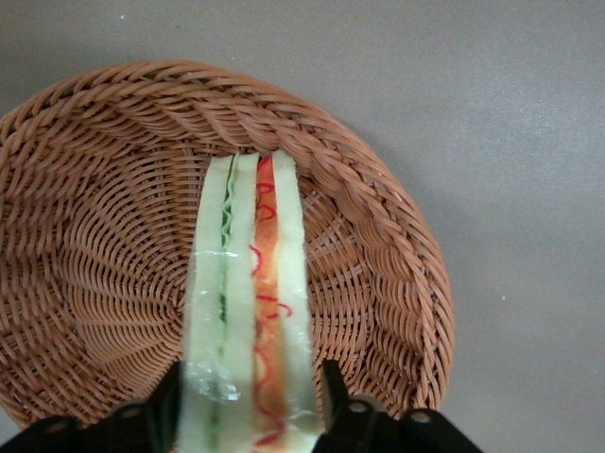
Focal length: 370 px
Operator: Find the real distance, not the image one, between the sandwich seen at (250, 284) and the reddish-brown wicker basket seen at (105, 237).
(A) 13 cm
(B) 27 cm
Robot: A
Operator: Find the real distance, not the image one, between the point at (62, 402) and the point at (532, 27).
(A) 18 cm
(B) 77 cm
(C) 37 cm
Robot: C
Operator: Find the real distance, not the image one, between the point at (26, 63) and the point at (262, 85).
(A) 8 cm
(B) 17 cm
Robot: B
